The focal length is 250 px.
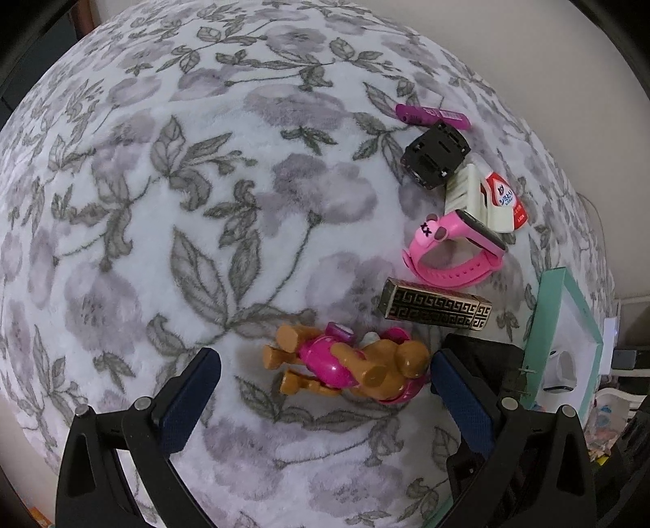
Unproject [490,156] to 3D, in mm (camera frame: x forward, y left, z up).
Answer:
(182, -163, 120)

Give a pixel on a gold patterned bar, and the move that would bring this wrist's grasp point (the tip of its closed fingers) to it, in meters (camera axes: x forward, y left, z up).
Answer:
(435, 305), offset (0.001, -0.064, 0.020)

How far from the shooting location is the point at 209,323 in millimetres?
122

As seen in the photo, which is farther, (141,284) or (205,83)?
(205,83)

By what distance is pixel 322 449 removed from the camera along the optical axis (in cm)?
12.6

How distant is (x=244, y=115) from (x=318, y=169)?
0.223 feet

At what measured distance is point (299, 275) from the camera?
0.135 m

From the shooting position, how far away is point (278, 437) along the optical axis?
4.80 inches

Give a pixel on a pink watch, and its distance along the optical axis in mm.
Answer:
(455,252), 160 mm

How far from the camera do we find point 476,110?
0.193m

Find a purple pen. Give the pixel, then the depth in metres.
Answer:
[433,115], 0.162 metres

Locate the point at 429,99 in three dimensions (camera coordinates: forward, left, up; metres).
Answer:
(0.175, -0.100, 0.170)

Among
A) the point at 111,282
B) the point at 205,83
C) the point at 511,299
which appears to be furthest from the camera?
the point at 511,299

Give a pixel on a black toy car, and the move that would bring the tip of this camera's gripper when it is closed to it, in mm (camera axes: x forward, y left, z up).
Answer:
(437,154), offset (9, -76, 117)

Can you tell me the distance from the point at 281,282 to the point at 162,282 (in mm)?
69

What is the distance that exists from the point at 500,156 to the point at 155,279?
1.032 ft

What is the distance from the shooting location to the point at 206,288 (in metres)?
0.124

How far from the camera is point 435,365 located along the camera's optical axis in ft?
0.341

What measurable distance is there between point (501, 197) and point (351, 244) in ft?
0.458

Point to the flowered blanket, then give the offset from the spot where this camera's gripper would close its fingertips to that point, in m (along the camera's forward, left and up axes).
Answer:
(163,203), offset (-0.008, 0.096, 0.080)

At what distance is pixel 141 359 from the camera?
4.34 inches

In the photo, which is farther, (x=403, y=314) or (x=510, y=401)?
(x=403, y=314)
